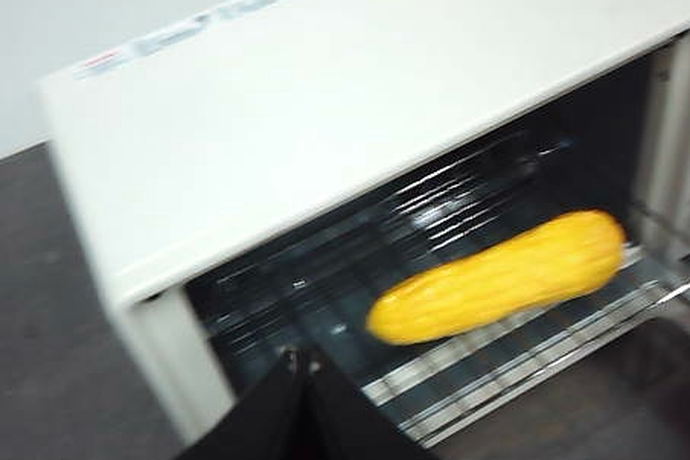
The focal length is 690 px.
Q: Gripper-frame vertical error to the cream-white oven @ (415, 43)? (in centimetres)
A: 4 up
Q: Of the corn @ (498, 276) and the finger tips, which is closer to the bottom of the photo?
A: The finger tips.
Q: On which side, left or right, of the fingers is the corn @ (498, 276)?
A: right
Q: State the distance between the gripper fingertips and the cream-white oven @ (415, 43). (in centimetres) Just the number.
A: 26
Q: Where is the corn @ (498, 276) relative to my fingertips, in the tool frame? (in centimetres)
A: 9 right, 7 down, 21 forward
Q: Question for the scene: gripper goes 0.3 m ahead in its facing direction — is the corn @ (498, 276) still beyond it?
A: No.
